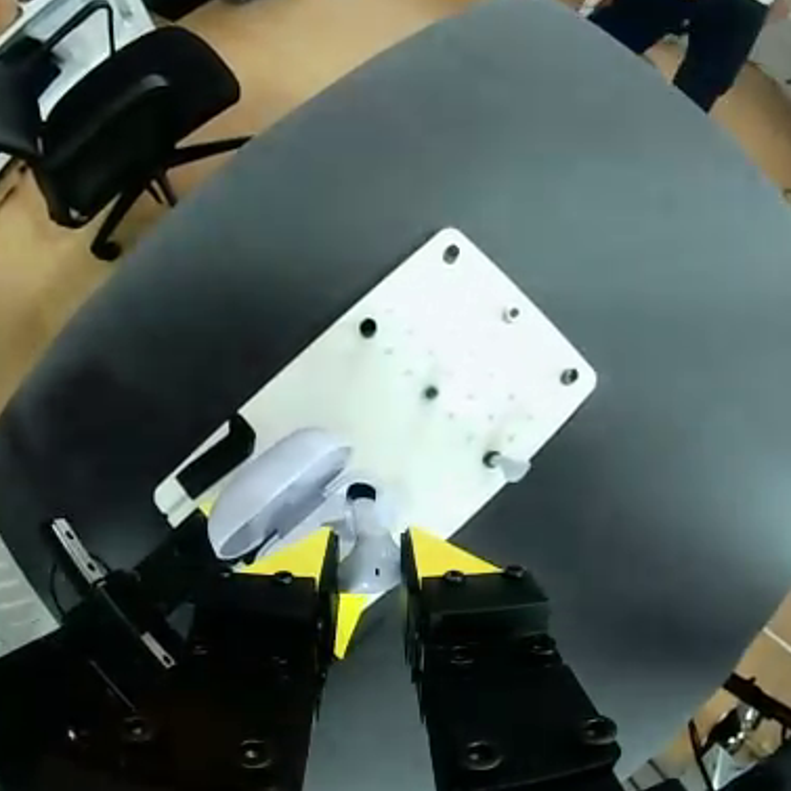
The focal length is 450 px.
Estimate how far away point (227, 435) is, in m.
0.27
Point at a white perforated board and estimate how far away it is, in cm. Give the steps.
Location: (462, 334)
Opposite edges: (353, 468), (534, 305)
Apparent size = √((534 - 353)² + (468 - 305)²) = 244 px
Physical size ≈ 17.1 cm
Distance = focal length × physical size / apparent size = 450 × 17.1 / 244 = 31.5 cm
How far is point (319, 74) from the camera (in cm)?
122.7
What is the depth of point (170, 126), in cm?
72.6
